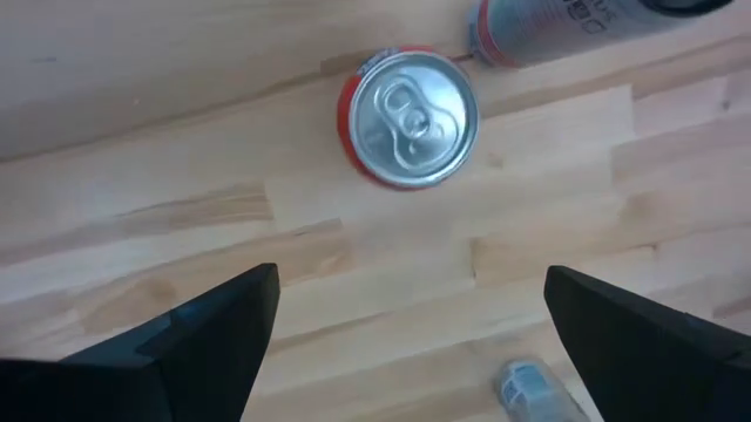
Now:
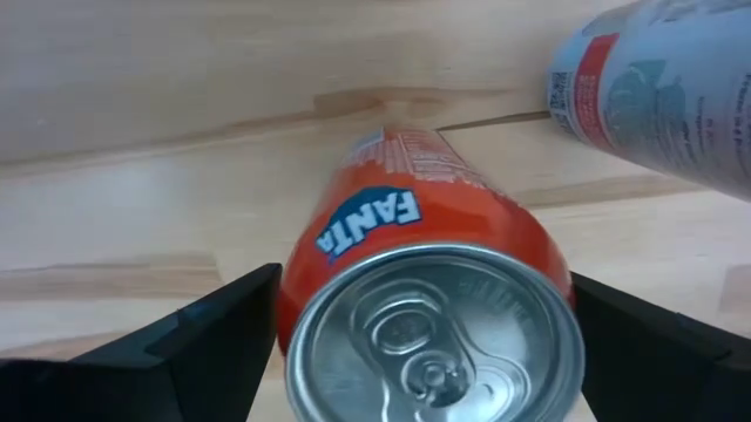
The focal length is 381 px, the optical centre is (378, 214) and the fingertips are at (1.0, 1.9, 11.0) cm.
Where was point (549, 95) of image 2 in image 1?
[469, 40]
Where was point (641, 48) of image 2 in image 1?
out of view
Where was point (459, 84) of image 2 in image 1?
[412, 42]
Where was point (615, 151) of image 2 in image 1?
[506, 59]
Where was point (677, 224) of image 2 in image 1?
[572, 120]
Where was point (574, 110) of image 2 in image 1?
[480, 40]
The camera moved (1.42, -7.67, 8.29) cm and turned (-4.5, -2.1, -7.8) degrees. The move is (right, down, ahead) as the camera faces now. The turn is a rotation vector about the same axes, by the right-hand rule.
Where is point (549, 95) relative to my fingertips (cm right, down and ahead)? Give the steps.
In image 1: (469, 40)
Lens distortion: small
Corrected for the turn = (469, 40) rotated by (4.5, 2.1, 7.8) degrees = (514, 16)
Disparity in y = 16 - 95 = -79 px
Pixels from centre = 16 - 214 = -198 px
Depth = (focal length × move down - pixels from centre × move ahead) / disparity = (381 × (-7.67) - (-198) × 8.29) / (-79) = (-2922.27 - (-1641.42)) / (-79) = -1280.85 / (-79) = 16.2 cm
Right of the camera = (x - centre x) × depth / focal length = (549 - 378) × 16.2 / 381 = 7.3 cm
Down from the camera = (y - centre y) × depth / focal length = (95 - 214) × 16.2 / 381 = -5.1 cm
Offset = (right, down, depth) - fingertips = (7.3, -5.1, 16.2) - (1.0, 1.9, 11.0) = (6.3, -7.0, 5.2) cm
Between the fingers? no
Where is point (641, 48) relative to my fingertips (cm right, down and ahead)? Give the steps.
In image 1: out of view, so can't triangulate
Estimated depth ≈ 10.6 cm
Right of the camera = (x - centre x) × depth / focal length = (641 - 378) × 10.6 / 381 = 7.3 cm
Down from the camera = (y - centre y) × depth / focal length = (48 - 214) × 10.6 / 381 = -4.6 cm
Offset = (right, down, depth) - fingertips = (7.3, -4.6, 10.6) - (1.0, 1.9, 11.0) = (6.3, -6.5, -0.4) cm
Between the fingers? no
